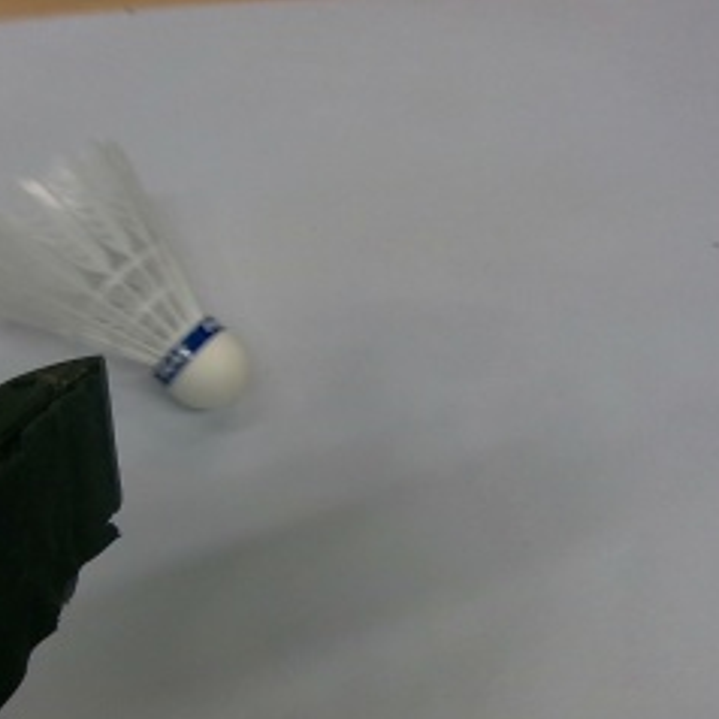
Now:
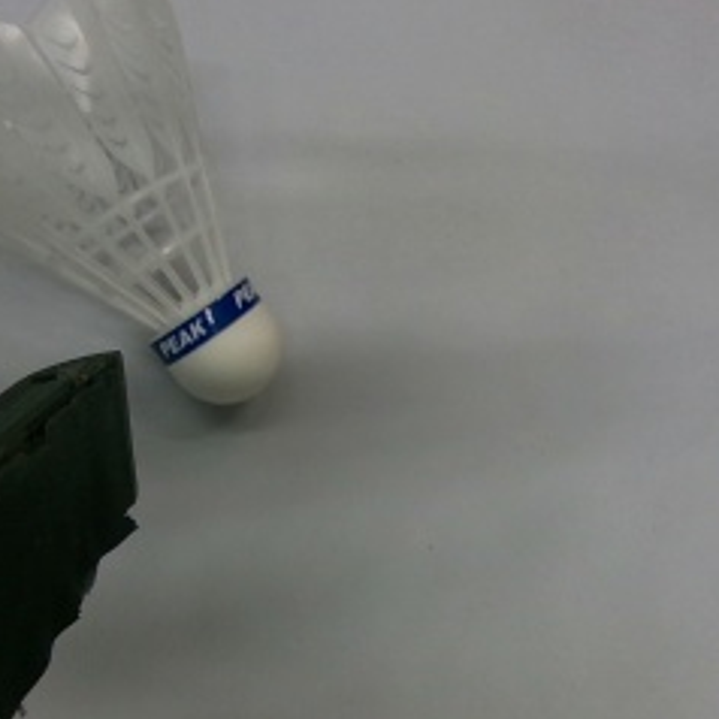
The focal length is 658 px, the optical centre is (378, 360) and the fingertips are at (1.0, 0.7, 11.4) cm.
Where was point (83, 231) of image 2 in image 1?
[94, 299]
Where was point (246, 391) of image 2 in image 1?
[224, 396]
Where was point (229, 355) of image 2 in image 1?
[207, 368]
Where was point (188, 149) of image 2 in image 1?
[153, 235]
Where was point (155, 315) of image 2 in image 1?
[152, 351]
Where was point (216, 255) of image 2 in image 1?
[186, 302]
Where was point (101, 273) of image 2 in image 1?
[112, 329]
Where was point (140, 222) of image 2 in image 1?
[130, 285]
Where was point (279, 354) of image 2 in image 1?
[247, 366]
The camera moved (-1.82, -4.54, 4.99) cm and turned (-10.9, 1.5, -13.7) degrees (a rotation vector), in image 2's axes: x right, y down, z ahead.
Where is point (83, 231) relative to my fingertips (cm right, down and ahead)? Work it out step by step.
Match in image 1: (94, 299)
Lens distortion: small
Without the rotation = (94, 299) rotated by (10.9, -1.5, 13.7) degrees = (99, 96)
Parallax in y = 96 - 231 = -135 px
Pixels from centre = 96 - 360 = -264 px
Depth = (focal length * move down - pixels from centre * move ahead) / parallax = (658 * (-4.54) - (-264) * 4.99) / (-135) = (-2987.32 - (-1317.36)) / (-135) = -1669.96 / (-135) = 12.4 cm
Right of the camera = (x - centre x) * depth / focal length = (83 - 378) * 12.4 / 658 = -5.6 cm
Down from the camera = (y - centre y) * depth / focal length = (231 - 360) * 12.4 / 658 = -2.4 cm
From the fingertips = (right, down, depth) - fingertips = (-5.6, -2.4, 12.4) - (1.0, 0.7, 11.4) = (-6.6, -3.1, 1.0) cm
Would closing now pinch that exact spot? no
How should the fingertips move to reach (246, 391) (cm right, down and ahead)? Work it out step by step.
Match in image 1: (224, 396)
Lens distortion: small
Without the rotation = (224, 396) rotated by (10.9, -1.5, 13.7) degrees = (215, 231)
Parallax in y = 231 - 391 = -160 px
Pixels from centre = 231 - 360 = -129 px
Depth = (focal length * move down - pixels from centre * move ahead) / parallax = (658 * (-4.54) - (-129) * 4.99) / (-160) = (-2987.32 - (-643.71)) / (-160) = -2343.61 / (-160) = 14.6 cm
Right of the camera = (x - centre x) * depth / focal length = (246 - 378) * 14.6 / 658 = -2.9 cm
Down from the camera = (y - centre y) * depth / focal length = (391 - 360) * 14.6 / 658 = 0.7 cm
From the fingertips = (right, down, depth) - fingertips = (-2.9, 0.7, 14.6) - (1.0, 0.7, 11.4) = (-3.9, 0.0, 3.2) cm
Would closing now pinch that exact spot? no
